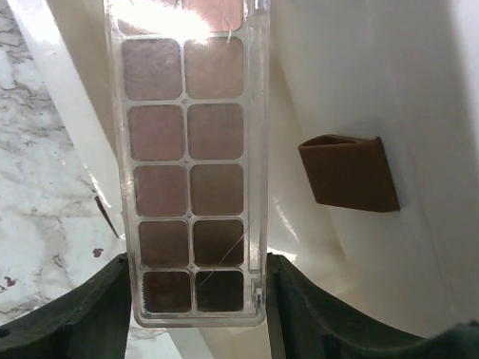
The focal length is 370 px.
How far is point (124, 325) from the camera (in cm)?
12.2
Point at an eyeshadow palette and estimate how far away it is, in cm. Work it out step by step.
Pixel: (189, 42)
Edges: (119, 154), (266, 154)
Apparent size = 266 - 119 = 147 px
True size ≈ 4.9 cm
Distance from the camera = focal length * true size / apparent size = 370 * 4.9 / 147 = 12.3 cm
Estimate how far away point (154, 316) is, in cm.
13.9
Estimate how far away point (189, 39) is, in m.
0.113
